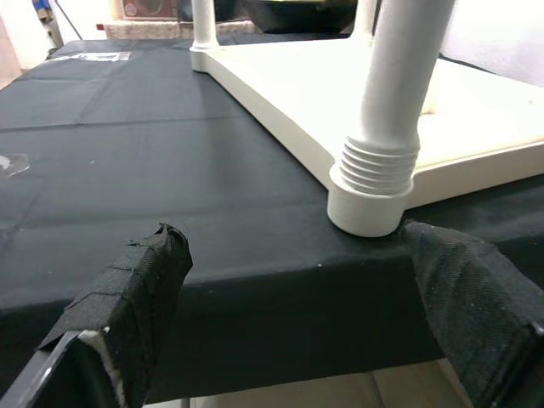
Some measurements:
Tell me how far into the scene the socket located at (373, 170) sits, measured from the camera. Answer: 22.0 cm
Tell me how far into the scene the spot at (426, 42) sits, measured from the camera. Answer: 17.9 cm
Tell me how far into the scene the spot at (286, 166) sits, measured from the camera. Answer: 33.7 cm
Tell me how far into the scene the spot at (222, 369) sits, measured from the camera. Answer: 24.4 cm
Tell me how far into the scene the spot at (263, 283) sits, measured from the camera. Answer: 22.2 cm
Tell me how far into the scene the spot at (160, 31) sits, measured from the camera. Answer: 115.4 cm
